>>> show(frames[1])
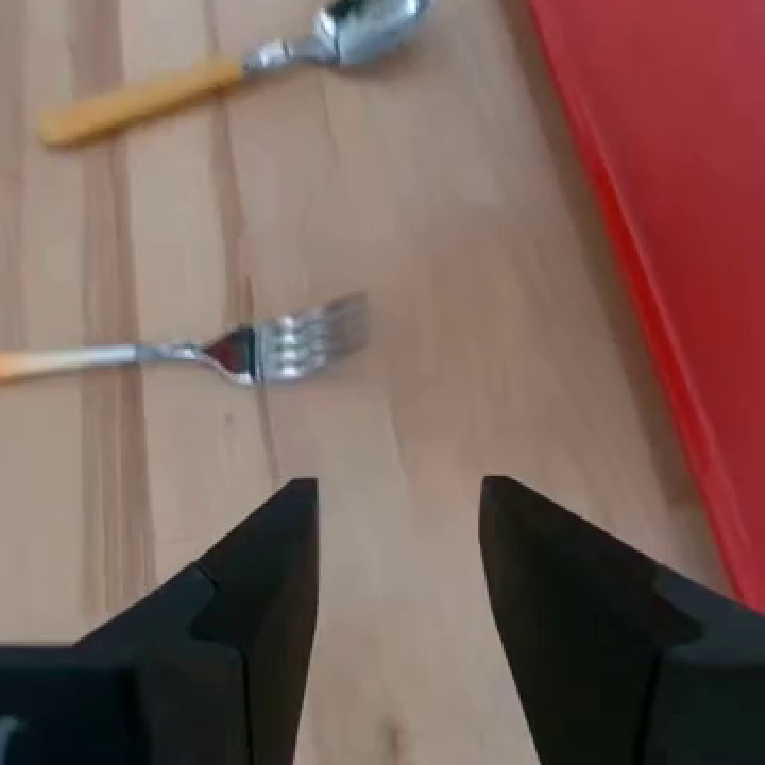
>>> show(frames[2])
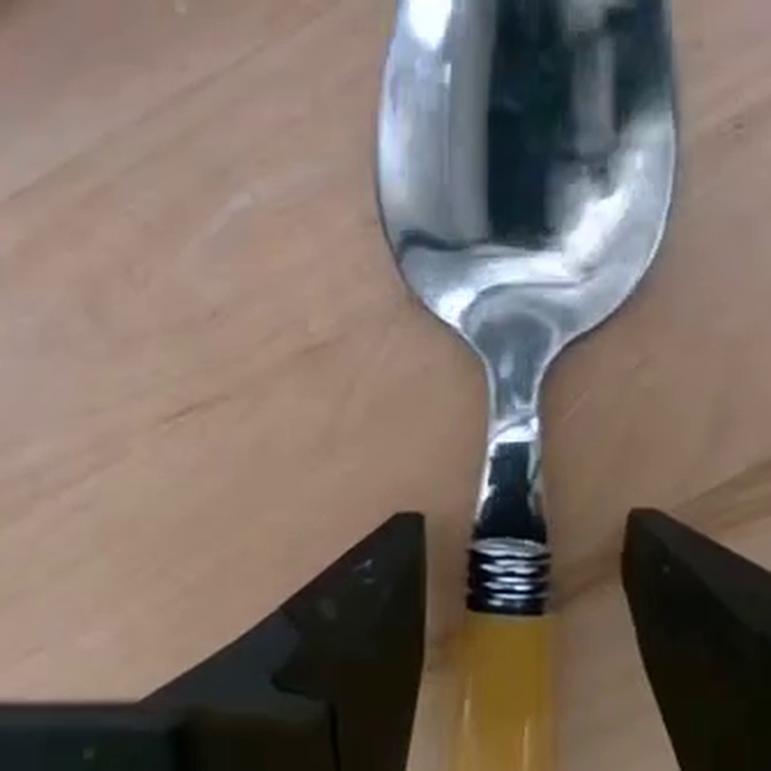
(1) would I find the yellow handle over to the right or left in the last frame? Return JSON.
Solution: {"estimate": "right"}
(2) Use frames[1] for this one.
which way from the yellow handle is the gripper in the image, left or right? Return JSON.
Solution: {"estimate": "right"}
